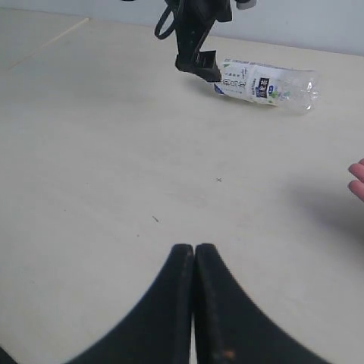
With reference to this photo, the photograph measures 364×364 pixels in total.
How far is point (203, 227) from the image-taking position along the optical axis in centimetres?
48.0

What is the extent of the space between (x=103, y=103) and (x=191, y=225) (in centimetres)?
35.6

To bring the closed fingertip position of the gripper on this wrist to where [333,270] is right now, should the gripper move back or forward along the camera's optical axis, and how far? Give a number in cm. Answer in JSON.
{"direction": "forward", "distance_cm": 28.5}

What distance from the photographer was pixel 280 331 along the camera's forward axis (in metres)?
0.073

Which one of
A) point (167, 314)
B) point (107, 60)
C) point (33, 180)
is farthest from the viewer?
point (107, 60)

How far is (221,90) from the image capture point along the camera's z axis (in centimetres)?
63.1

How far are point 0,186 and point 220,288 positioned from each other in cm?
60.8

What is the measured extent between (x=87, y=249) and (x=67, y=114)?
331 mm

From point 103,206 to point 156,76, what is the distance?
332 millimetres

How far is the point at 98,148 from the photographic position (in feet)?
2.076

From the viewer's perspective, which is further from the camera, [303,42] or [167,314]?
[303,42]

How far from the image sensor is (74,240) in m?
0.510

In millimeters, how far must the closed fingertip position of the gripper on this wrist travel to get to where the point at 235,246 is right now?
339

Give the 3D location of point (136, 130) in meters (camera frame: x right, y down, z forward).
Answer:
(-0.078, -0.090, 0.647)

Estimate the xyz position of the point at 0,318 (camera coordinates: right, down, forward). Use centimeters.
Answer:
(-21.1, 15.9, 45.4)

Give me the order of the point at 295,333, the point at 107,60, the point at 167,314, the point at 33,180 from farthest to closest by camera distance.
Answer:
the point at 107,60 > the point at 33,180 > the point at 295,333 > the point at 167,314

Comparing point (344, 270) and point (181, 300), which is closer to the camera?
point (181, 300)

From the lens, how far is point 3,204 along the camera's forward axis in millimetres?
587

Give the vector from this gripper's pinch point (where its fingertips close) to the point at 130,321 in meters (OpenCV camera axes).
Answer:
(-0.015, -0.001, -0.045)

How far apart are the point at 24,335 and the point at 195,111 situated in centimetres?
41.5

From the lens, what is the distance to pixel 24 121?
28.96 inches

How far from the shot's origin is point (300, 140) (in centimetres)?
54.7

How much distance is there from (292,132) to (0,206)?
45.9cm

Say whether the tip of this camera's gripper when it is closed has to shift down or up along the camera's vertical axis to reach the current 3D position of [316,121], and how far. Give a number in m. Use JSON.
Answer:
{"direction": "up", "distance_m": 0.123}

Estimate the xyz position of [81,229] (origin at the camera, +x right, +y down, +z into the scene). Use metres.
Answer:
(-0.136, 0.066, 0.521)

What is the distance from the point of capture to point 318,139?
0.542m

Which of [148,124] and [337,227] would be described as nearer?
[337,227]
